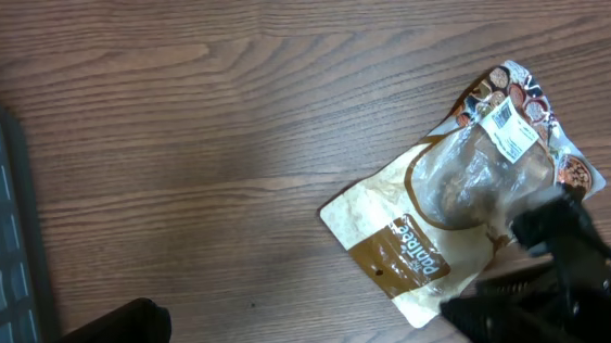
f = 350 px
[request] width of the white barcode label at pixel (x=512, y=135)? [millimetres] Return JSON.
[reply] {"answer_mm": 48}
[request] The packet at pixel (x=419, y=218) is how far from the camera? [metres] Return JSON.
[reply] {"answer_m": 0.323}
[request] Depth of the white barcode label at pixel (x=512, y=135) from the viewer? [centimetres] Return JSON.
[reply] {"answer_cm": 32.3}
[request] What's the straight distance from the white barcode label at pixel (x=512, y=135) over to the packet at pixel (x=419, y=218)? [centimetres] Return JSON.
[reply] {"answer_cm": 11.6}
